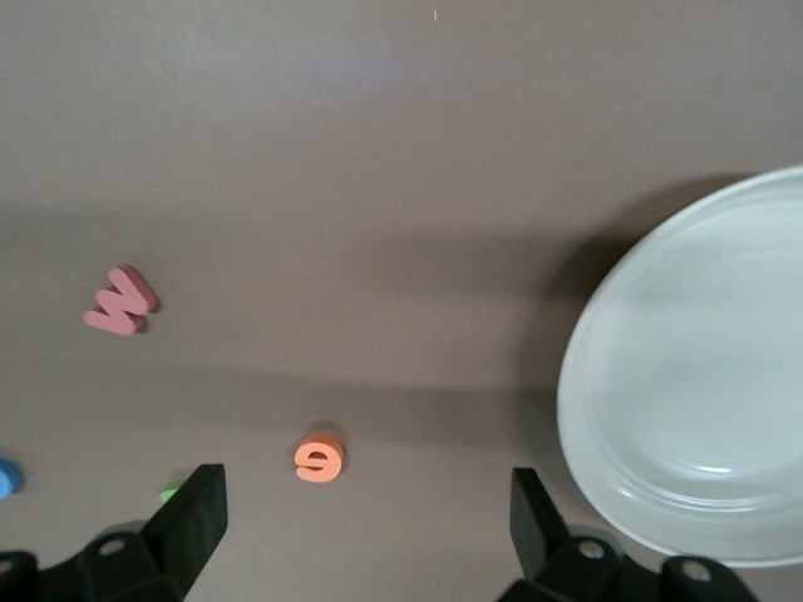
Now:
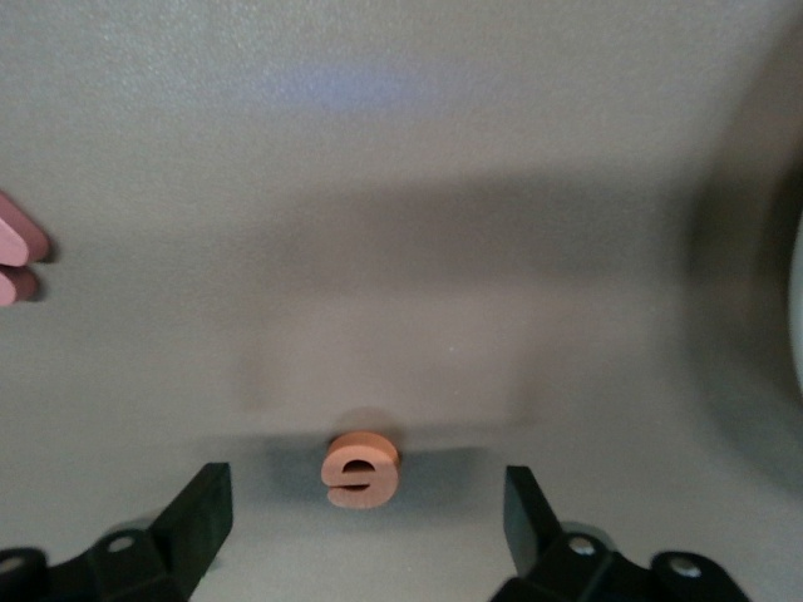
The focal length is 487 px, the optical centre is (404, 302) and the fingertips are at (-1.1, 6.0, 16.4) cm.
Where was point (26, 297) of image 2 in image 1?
[136, 330]
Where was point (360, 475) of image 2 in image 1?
[318, 461]
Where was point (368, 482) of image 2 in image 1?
[323, 466]
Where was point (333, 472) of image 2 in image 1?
[301, 457]
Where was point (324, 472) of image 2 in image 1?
[296, 457]
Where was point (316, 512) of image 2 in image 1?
[287, 482]
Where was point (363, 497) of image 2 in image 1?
[318, 474]
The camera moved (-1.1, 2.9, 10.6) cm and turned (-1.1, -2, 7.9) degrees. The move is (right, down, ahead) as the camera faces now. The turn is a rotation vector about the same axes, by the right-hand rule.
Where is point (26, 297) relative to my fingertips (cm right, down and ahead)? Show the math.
In image 1: (136, 330)
Lens distortion: small
Without the rotation = (136, 330) rotated by (1.1, 2, -7.9) degrees = (164, 355)
Disparity in x = 164 - 26 = 138 px
Pixels from centre = 164 - 404 = -240 px
Depth = (focal length · move right - pixels from centre · move ahead) / disparity = (487 · (-1.1) - (-240) · 10.6) / 138 = (-535.7 - (-2544)) / 138 = 2008.3 / 138 = 14.6 cm
Right of the camera ≈ -11.5 cm
Down from the camera ≈ -0.2 cm
Offset = (right, down, depth) - fingertips = (-11.5, -0.2, 14.6) - (-1.1, 6.0, 16.4) = (-10.4, -6.2, -1.8) cm
If I closed now, would that point be between the fingertips? no
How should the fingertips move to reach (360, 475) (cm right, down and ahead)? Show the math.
In image 1: (318, 461)
Lens distortion: small
Without the rotation = (318, 461) rotated by (1.1, 2, -7.9) degrees = (358, 459)
Disparity in y = 459 - 475 = -16 px
Pixels from centre = 459 - 302 = 157 px
Depth = (focal length · move down - pixels from centre · move ahead) / disparity = (487 · 2.9 - 157 · 10.6) / (-16) = (1412.3 - 1664.2) / (-16) = -251.9 / (-16) = 15.7 cm
Right of the camera = (x - centre x) · depth / focal length = (360 - 404) · 15.7 / 487 = -1.4 cm
Down from the camera = (y - centre y) · depth / focal length = (475 - 302) · 15.7 / 487 = 5.6 cm
Offset = (right, down, depth) - fingertips = (-1.4, 5.6, 15.7) - (-1.1, 6.0, 16.4) = (-0.3, -0.4, -0.7) cm
If I closed now, would that point be between the fingertips? yes
